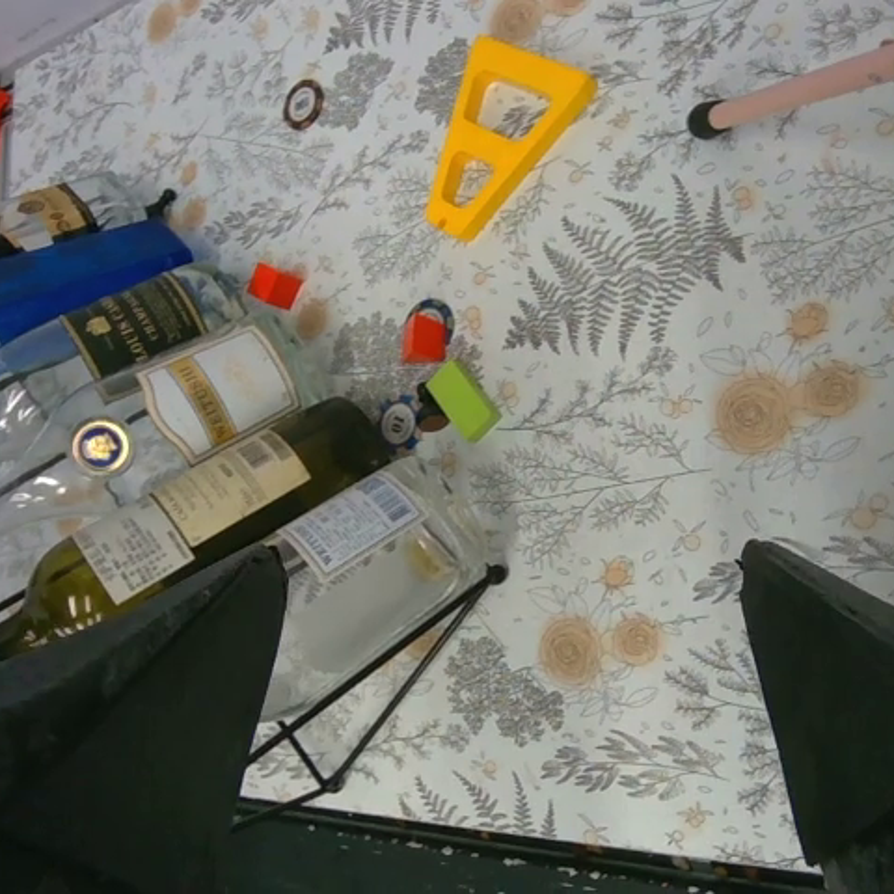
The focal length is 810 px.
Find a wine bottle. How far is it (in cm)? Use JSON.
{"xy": [280, 470], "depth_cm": 47.2}
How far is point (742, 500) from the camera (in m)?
0.434
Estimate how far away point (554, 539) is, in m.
0.486
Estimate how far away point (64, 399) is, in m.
0.482
